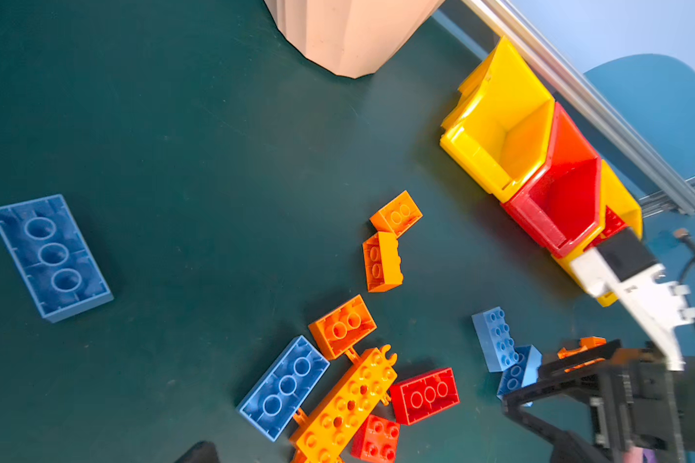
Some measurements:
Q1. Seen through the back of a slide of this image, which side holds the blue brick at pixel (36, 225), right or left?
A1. right

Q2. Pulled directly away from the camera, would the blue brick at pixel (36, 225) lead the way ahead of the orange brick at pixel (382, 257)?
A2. no

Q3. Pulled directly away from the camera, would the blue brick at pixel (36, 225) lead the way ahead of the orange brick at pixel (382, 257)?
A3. no

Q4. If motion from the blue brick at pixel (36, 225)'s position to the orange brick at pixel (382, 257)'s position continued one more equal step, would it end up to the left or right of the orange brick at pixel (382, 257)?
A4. right

